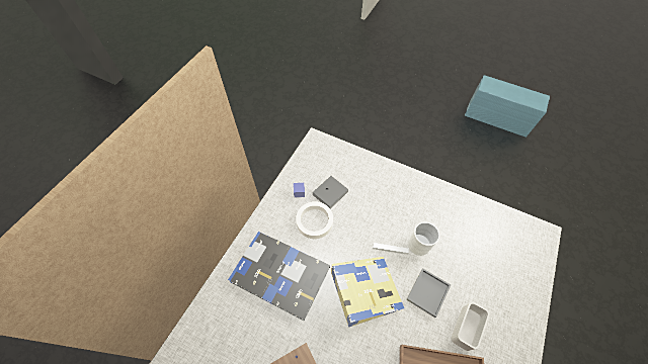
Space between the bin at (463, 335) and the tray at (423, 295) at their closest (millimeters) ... 45
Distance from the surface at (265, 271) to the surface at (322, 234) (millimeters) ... 170
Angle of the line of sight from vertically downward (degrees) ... 31
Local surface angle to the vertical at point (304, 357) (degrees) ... 90
